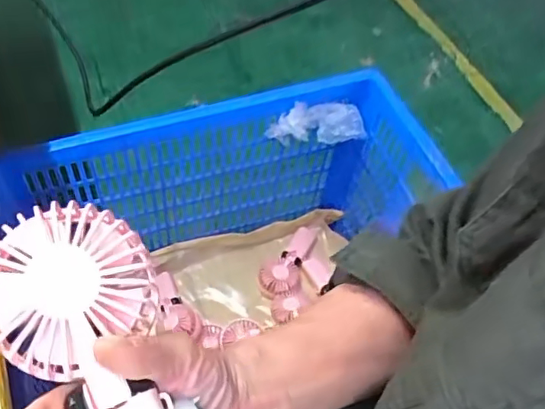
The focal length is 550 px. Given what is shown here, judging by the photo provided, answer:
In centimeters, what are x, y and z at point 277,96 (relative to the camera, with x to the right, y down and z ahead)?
(0.4, -17.8, 95.2)

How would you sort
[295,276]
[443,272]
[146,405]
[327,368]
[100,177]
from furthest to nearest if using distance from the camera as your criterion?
1. [295,276]
2. [100,177]
3. [443,272]
4. [327,368]
5. [146,405]

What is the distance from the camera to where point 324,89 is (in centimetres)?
97.2

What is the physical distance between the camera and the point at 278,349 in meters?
0.323

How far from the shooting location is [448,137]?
1.647 metres

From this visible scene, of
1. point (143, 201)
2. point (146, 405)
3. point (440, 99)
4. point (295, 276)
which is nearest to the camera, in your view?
point (146, 405)

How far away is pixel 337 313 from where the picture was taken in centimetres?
36.3

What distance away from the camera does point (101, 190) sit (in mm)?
937

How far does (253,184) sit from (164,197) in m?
0.181

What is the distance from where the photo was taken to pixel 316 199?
3.984 feet

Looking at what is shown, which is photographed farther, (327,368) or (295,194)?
(295,194)

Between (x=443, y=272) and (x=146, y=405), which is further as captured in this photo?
(x=443, y=272)

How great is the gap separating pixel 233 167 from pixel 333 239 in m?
0.326

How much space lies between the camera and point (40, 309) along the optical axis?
0.761ft

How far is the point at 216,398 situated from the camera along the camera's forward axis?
27.0 centimetres

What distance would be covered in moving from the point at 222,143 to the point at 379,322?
66.3 cm

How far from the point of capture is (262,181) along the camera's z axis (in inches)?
42.98

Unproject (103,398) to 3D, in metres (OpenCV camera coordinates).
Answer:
(-0.080, 0.092, 0.244)

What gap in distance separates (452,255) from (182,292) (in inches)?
33.00

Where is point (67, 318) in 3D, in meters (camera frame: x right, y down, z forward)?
(-0.093, 0.051, 0.234)

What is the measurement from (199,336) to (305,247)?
0.332m

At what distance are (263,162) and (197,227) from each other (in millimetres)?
203

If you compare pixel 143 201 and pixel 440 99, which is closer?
pixel 143 201
